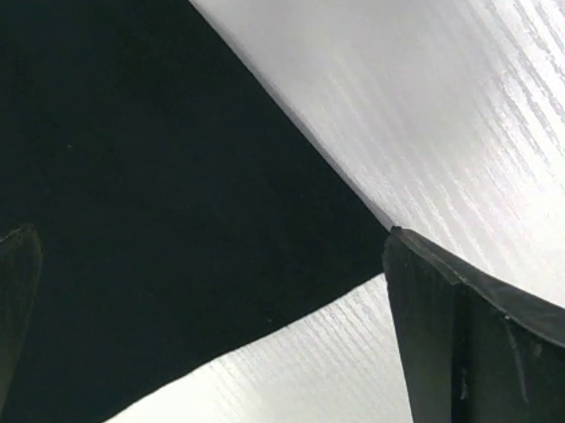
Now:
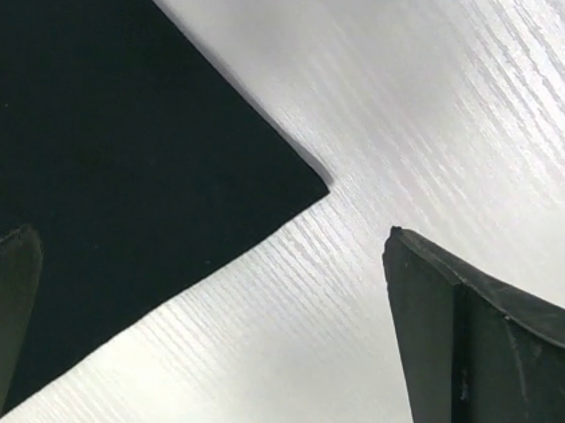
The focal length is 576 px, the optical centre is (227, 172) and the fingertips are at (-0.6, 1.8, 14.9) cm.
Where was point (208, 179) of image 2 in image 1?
[275, 235]
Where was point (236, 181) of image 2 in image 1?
[305, 238]
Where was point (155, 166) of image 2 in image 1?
[221, 218]
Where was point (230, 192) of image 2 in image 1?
[298, 249]
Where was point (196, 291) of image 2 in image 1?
[253, 348]
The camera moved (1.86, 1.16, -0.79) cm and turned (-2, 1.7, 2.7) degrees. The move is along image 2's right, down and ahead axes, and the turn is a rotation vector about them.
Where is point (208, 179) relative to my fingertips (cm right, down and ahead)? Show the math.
Same point in image 1: (275, 235)
Lens distortion: small
Without the rotation = (275, 235) rotated by (2, -1.7, -2.7) degrees = (260, 213)
Shift in x = 260 - 208 = 52 px
Pixels from centre = 260 - 227 = 33 px
Depth = (focal length * move right - pixels from centre * move ahead) / shift = (576 * 1.86 - 33 * (-0.79)) / 52 = (1071.36 - (-26.07)) / 52 = 1097.43 / 52 = 21.1 cm
Right of the camera = (x - centre x) * depth / focal length = (208 - 227) * 21.1 / 576 = -0.7 cm
Down from the camera = (y - centre y) * depth / focal length = (179 - 172) * 21.1 / 576 = 0.3 cm
Offset = (right, down, depth) - fingertips = (-0.7, 0.3, 21.1) - (-0.6, 1.8, 14.9) = (-0.1, -1.5, 6.2) cm
Would closing now pinch that exact spot? no
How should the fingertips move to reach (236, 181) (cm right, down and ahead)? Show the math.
Same point in image 1: (305, 238)
Lens distortion: small
Without the rotation = (305, 238) rotated by (2, -1.7, -2.7) degrees = (290, 214)
Shift in x = 290 - 236 = 54 px
Pixels from centre = 290 - 227 = 63 px
Depth = (focal length * move right - pixels from centre * move ahead) / shift = (576 * 1.86 - 63 * (-0.79)) / 54 = (1071.36 - (-49.77)) / 54 = 1121.13 / 54 = 20.8 cm
Right of the camera = (x - centre x) * depth / focal length = (236 - 227) * 20.8 / 576 = 0.3 cm
Down from the camera = (y - centre y) * depth / focal length = (181 - 172) * 20.8 / 576 = 0.3 cm
Offset = (right, down, depth) - fingertips = (0.3, 0.3, 20.8) - (-0.6, 1.8, 14.9) = (0.9, -1.5, 5.9) cm
Would closing now pinch that exact spot? no
